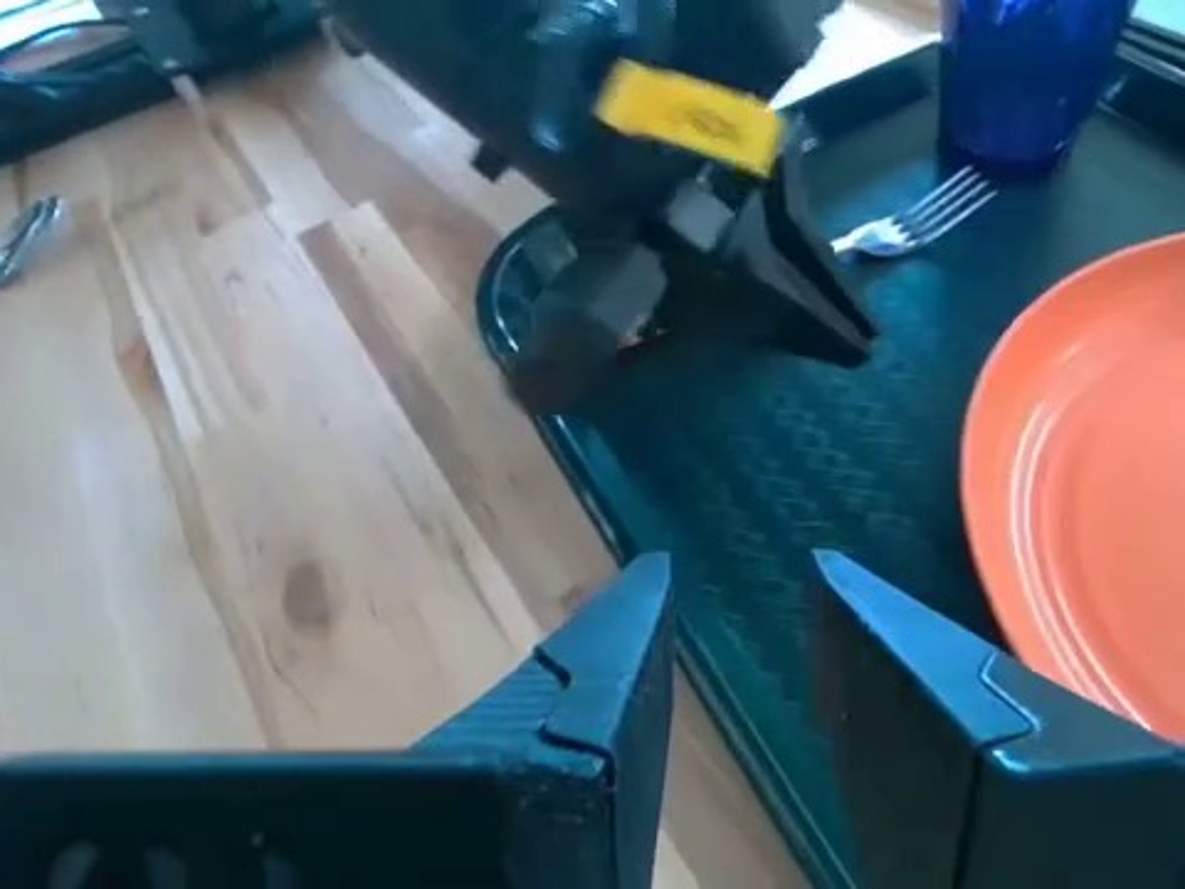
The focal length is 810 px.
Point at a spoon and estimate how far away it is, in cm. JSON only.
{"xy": [1, 267], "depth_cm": 44.8}
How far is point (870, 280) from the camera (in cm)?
35.9
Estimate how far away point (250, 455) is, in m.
0.344
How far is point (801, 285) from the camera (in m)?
0.276
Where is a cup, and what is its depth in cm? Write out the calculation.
Location: (1028, 48)
Opposite edges: (944, 87), (1102, 87)
Size in pixels = 1102 - 944 = 158 px
True size ≈ 6.8 cm
Distance from the camera = focal length × true size / size in pixels = 810 × 6.8 / 158 = 34.9 cm
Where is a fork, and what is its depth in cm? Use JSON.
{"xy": [899, 233], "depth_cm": 37.3}
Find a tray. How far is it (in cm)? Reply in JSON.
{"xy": [741, 455], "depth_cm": 31.1}
